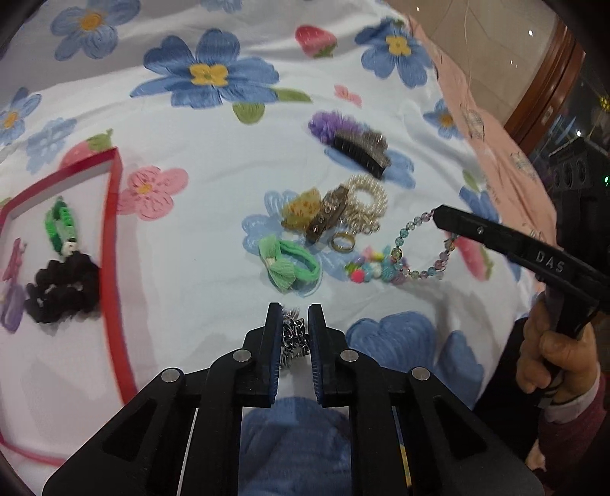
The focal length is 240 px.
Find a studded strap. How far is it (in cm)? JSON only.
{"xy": [328, 217], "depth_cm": 18.6}
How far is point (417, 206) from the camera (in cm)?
28.7
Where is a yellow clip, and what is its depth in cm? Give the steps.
Position in the image: (300, 209)
Edge pixels: (288, 229), (314, 188)
Size in the image = √((314 - 288)² + (229 - 188)²) = 49 px
Physical size ≈ 4.6 cm
Depth = focal length × physical size / size in the image = 240 × 4.6 / 49 = 22.5 cm
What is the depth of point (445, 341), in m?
0.174
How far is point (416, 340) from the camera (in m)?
0.154
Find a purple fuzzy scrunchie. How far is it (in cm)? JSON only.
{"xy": [329, 124], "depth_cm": 30.8}
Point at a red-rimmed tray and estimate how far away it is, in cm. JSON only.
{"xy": [110, 243], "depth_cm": 14.6}
